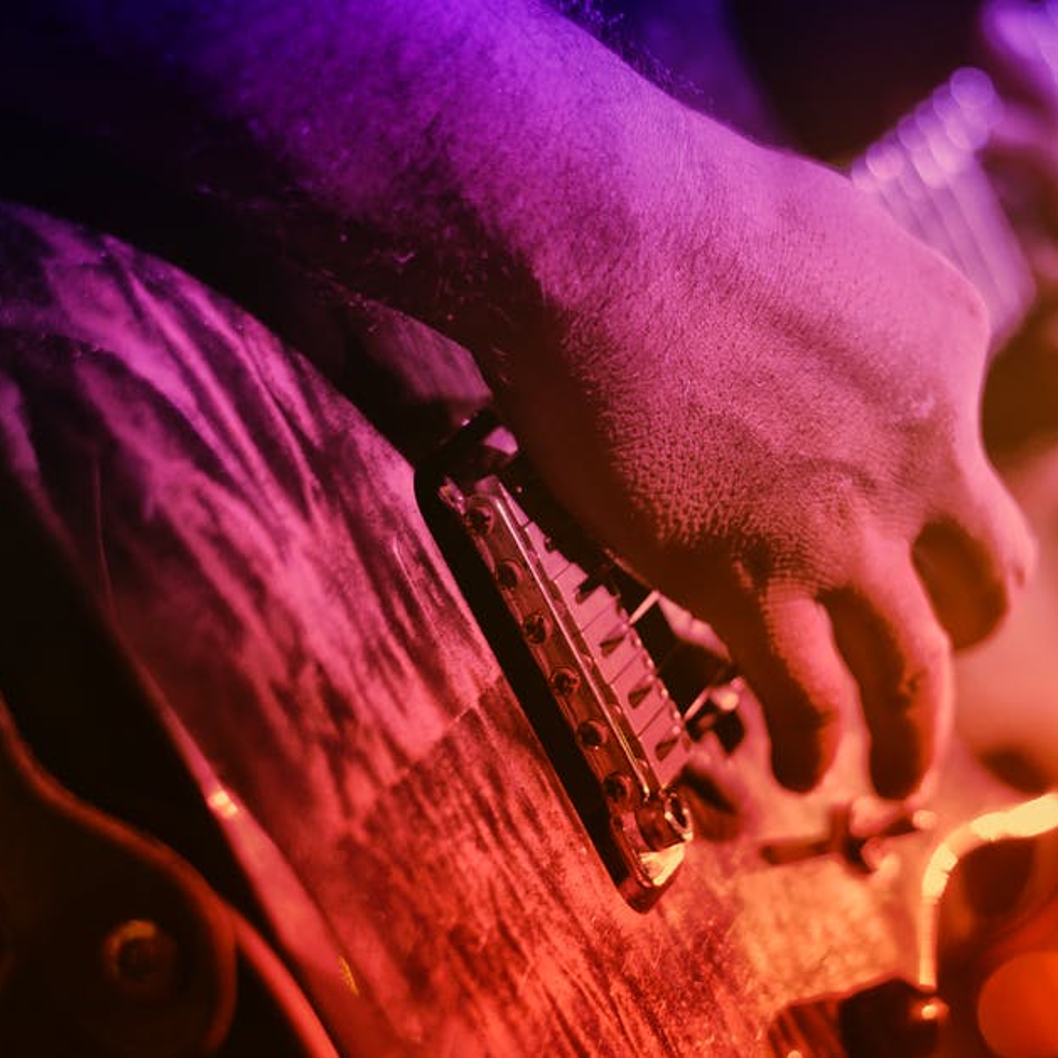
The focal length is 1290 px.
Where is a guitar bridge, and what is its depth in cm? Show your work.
Location: (579, 653)
Opposite edges: (461, 434), (684, 852)
Apparent size = sqrt((684 - 461)**2 + (852 - 434)**2) = 474 px
True size ~ 8.3 cm
Depth = focal length * true size / apparent size = 1290 * 8.3 / 474 = 22.6 cm
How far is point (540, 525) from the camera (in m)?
0.228
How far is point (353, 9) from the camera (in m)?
0.173
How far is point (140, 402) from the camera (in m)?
0.187
